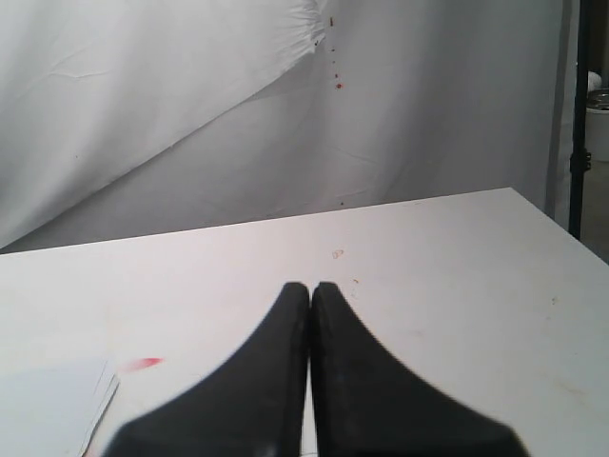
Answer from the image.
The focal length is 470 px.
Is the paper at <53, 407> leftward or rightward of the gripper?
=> Left
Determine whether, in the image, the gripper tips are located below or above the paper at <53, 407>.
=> Above
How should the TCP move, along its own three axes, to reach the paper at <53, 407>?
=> Left: 20.9 centimetres; down: 22.2 centimetres; forward: 21.7 centimetres
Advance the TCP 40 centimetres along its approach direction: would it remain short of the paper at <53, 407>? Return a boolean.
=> False
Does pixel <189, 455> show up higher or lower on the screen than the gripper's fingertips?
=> Lower
